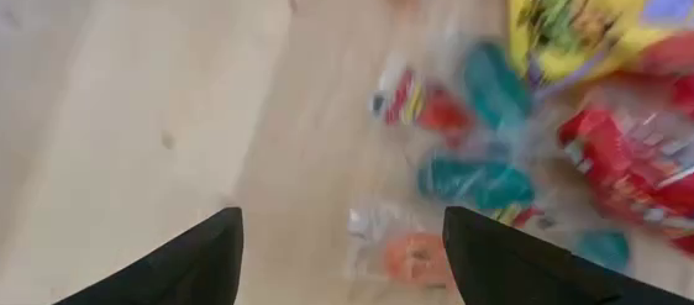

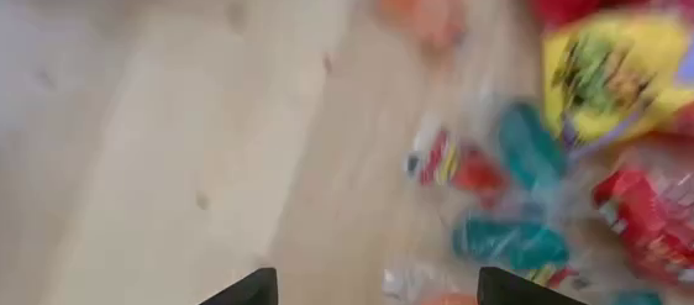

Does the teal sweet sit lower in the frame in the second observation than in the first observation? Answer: Yes.
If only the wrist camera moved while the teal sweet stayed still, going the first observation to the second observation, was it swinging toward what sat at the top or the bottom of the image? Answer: The top.
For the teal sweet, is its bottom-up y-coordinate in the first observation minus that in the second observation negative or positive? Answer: Positive.
